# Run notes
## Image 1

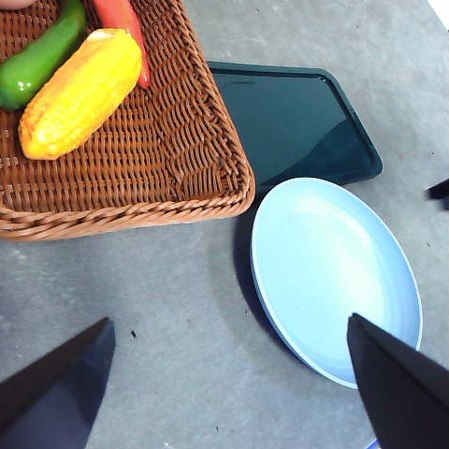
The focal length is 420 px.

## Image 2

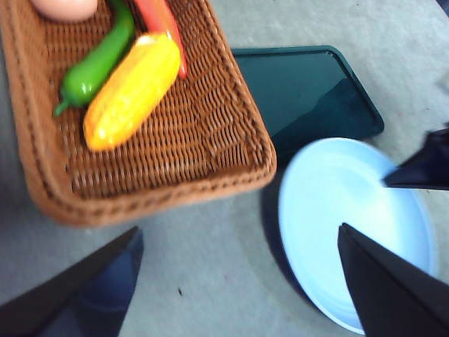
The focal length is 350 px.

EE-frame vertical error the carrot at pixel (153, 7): Up: 3.1 inches
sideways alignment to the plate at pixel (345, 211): Right: 4.7 inches
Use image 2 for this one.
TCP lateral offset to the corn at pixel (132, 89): Left: 3.7 inches
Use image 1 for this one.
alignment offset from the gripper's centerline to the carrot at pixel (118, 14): Left: 3.8 inches; up: 4.4 inches
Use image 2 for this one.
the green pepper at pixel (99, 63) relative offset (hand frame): Left: 5.0 inches; up: 1.2 inches; forward: 8.7 inches
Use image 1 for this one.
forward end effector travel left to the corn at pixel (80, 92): 7.9 inches
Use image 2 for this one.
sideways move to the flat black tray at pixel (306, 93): Right: 3.5 inches
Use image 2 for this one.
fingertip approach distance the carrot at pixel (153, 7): 11.6 inches
